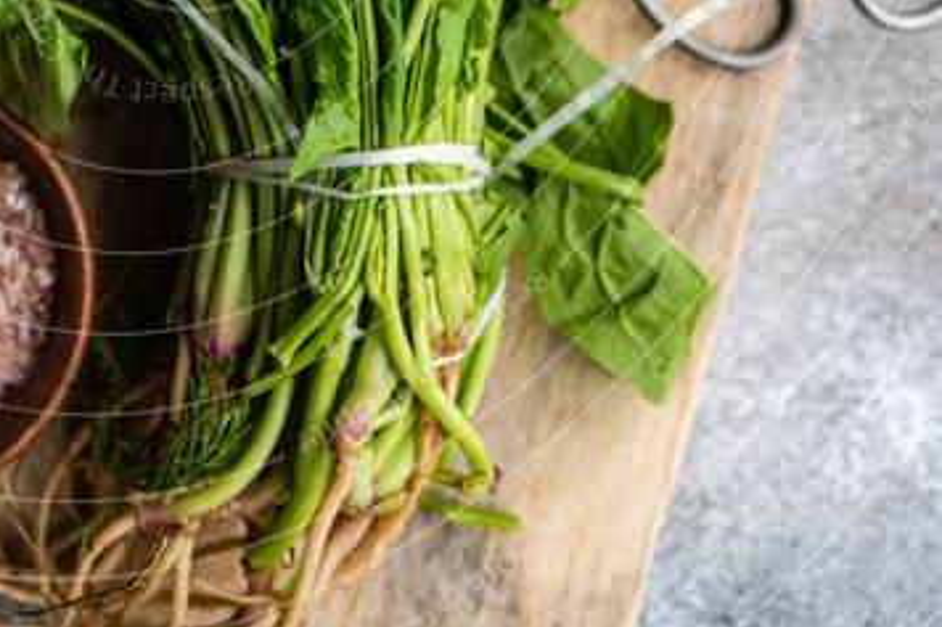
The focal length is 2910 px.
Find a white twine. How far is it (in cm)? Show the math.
Position in the image: (429, 154)
Edge pixels: (213, 170), (726, 6)
Size in pixels = √((726 − 213)² + (170 − 6)²) = 539 px
Actual size ≈ 10.5 cm
Distance from the camera = focal length × actual size ÷ size in pixels = 2910 × 10.5 ÷ 539 = 56.7 cm
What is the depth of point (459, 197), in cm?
57.4
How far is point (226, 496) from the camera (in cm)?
56.4
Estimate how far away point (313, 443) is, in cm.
56.6
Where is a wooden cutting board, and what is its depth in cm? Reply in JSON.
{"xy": [546, 400], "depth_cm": 61.1}
